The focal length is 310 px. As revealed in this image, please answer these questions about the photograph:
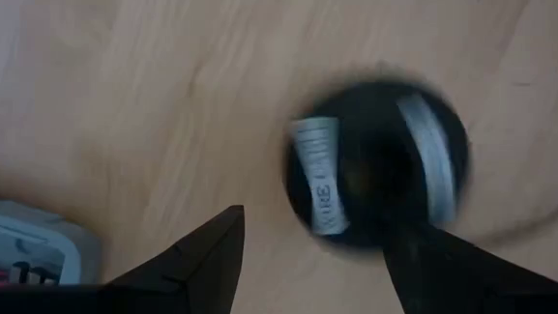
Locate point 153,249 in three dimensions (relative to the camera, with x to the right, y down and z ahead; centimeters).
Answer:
(-6.1, 4.5, 15.2)

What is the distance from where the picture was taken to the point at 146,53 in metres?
0.148

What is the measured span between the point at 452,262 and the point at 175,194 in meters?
0.121

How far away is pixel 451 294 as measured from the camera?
0.066 metres

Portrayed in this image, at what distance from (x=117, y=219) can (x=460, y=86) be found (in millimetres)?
174

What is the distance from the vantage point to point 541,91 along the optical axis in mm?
141

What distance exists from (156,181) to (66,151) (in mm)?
46

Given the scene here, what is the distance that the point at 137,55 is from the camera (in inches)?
5.83

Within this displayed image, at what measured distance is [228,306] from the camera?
86 millimetres

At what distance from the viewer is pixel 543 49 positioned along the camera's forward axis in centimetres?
14.0

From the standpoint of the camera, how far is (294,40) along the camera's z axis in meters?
0.145

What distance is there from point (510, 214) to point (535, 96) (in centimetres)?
5.6

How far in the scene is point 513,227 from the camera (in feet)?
0.473

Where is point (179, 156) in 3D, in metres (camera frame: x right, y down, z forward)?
(-0.047, 0.000, 0.149)

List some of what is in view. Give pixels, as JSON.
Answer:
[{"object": "small round black puck-like disc", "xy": [378, 165]}]
